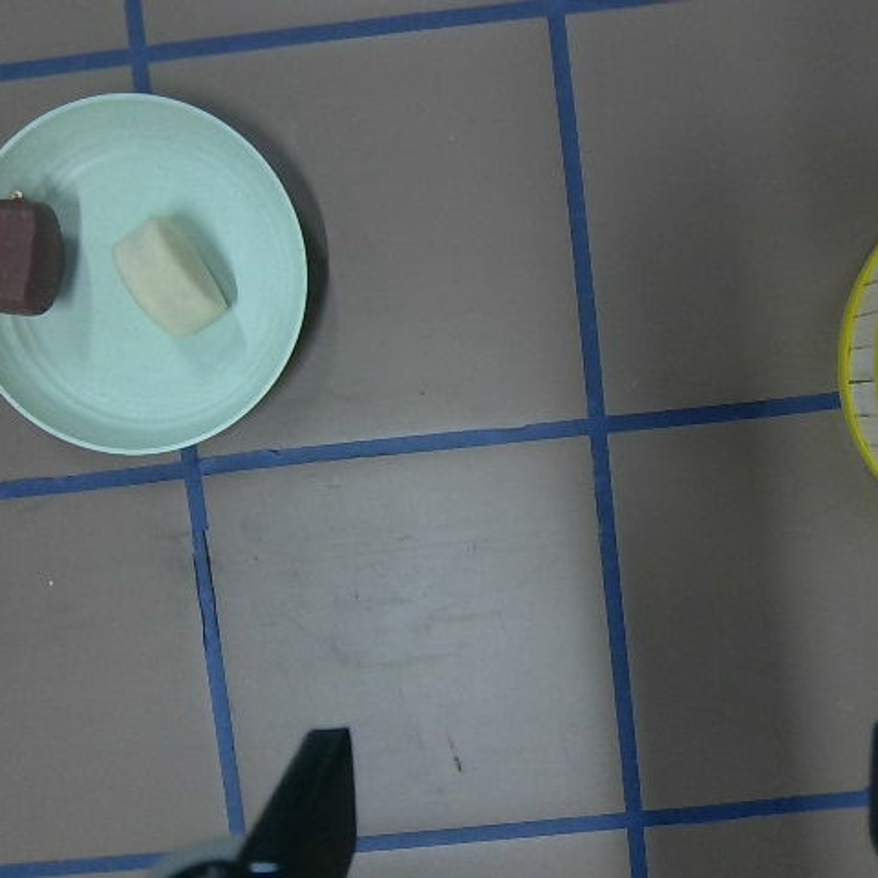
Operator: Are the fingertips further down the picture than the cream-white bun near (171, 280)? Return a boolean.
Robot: True.
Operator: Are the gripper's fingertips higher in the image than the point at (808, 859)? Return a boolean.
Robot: True.
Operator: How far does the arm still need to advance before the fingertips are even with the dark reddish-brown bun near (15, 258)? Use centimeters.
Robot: The dark reddish-brown bun near (15, 258) is 30.7 cm ahead.
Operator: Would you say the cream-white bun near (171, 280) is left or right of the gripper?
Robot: I'm going with left.
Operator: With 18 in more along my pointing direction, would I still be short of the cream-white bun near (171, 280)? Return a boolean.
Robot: False
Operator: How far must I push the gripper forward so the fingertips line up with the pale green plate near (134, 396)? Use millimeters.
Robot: The pale green plate near (134, 396): 342 mm.
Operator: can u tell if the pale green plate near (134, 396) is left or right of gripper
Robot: My answer: left.
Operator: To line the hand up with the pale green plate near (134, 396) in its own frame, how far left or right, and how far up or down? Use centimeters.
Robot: The sideways and vertical offset from the gripper's axis to the pale green plate near (134, 396) is 25.1 cm to the left and 4.9 cm up.
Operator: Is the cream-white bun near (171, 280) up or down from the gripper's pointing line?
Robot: To aim directly at the cream-white bun near (171, 280), the end effector must shift, in its own frame, up.
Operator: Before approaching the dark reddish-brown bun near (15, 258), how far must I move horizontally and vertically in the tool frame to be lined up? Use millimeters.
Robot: To line the gripper up with the dark reddish-brown bun near (15, 258) in its own frame, it should move 295 mm to the left and 124 mm up.
